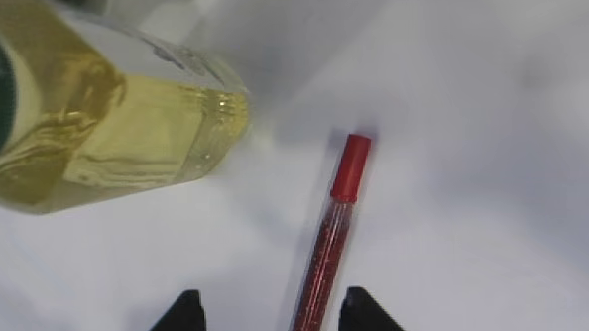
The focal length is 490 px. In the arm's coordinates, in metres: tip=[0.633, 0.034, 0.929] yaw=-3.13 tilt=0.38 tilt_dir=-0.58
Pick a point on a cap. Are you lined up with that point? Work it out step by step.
Cap: at (345, 188)
Where the gripper would land: (345, 199)
Error right in the image ≈ 0.000 m
Error up in the image ≈ 0.005 m
Image right, in the arm's axes = (cos(yaw), sin(yaw)) = (cos(-3.13), sin(-3.13)) = (-1.000, -0.012)
Image up, in the arm's axes = (-sin(yaw), cos(yaw)) = (0.012, -1.000)
Move = error right × image right + error up × image up = 0.000 × (-1.000, -0.012) + 0.005 × (0.012, -1.000) = (0.000, -0.005) m
Target = tip + move = (0.633, 0.034) + (0.000, -0.005) = (0.633, 0.029) m
Distance to move = √(0.000² + (-0.005)²) = 0.005 m
Lined up (within 0.02 m)? 0.005 < 0.02, so yes
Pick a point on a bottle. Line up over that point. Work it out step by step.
Bottle: at (80, 109)
Where the gripper would land: (345, 199)
Error right in the image ≈ -0.060 m
Error up in the image ≈ 0.046 m
Image right, in the arm's axes = (cos(yaw), sin(yaw)) = (cos(-3.13), sin(-3.13)) = (-1.000, -0.012)
Image up, in the arm's axes = (-sin(yaw), cos(yaw)) = (0.012, -1.000)
Move = error right × image right + error up × image up = -0.060 × (-1.000, -0.012) + 0.046 × (0.012, -1.000) = (0.061, -0.045) m
Target = tip + move = (0.633, 0.034) + (0.061, -0.045) = (0.694, -0.011) m
Distance to move = √(0.061² + (-0.045)²) = 0.076 m
Lined up already (within 0.02 m)? 0.076 ≥ 0.02, so no
